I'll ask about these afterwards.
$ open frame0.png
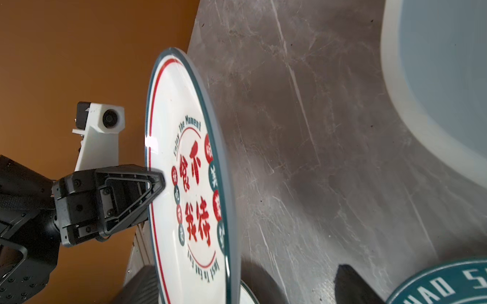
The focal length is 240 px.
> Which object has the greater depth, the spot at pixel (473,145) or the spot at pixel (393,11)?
spot at pixel (393,11)
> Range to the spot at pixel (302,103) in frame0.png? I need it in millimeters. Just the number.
284
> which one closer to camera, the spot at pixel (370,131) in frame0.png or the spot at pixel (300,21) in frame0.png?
spot at pixel (370,131) in frame0.png
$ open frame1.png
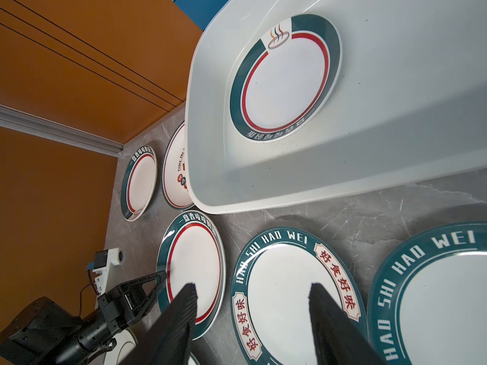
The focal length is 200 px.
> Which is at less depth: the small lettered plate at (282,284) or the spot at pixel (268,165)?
small lettered plate at (282,284)
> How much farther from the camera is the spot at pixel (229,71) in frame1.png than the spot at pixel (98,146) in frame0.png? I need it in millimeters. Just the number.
124
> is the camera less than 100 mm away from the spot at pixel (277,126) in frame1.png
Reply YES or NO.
NO
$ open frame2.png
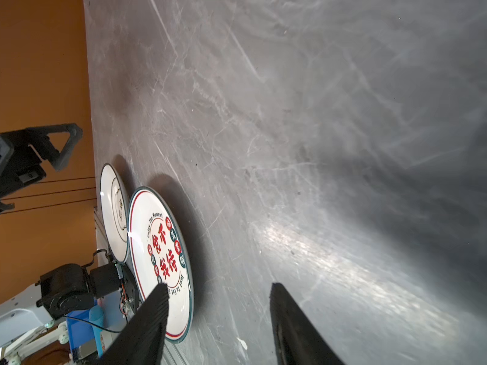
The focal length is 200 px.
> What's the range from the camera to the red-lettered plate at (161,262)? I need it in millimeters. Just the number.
303
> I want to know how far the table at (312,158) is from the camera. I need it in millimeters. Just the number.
138
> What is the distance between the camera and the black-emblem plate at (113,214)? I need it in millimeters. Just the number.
458
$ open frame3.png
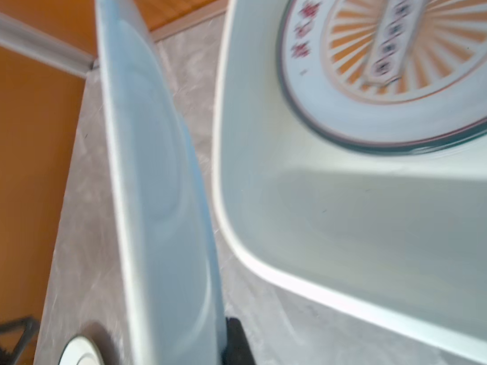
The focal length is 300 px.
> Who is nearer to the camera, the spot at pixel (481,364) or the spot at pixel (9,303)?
spot at pixel (481,364)
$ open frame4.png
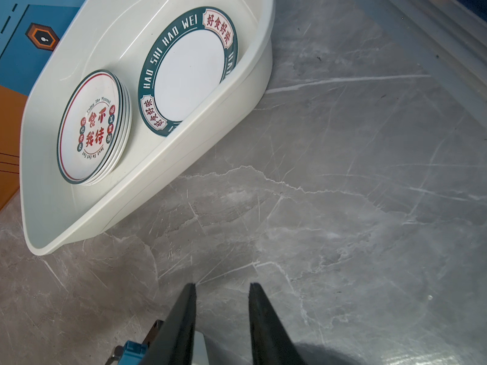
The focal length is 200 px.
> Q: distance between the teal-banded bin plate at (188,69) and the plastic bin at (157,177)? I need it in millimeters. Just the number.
161
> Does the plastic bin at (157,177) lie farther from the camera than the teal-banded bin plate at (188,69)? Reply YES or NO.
NO
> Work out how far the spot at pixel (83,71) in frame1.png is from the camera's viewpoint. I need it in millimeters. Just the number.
490
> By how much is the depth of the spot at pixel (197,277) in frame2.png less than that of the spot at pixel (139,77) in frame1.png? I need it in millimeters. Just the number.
261
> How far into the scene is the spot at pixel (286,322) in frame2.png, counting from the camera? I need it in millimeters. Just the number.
76
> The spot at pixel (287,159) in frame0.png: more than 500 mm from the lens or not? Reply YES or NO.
NO
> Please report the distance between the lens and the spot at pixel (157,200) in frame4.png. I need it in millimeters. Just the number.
305
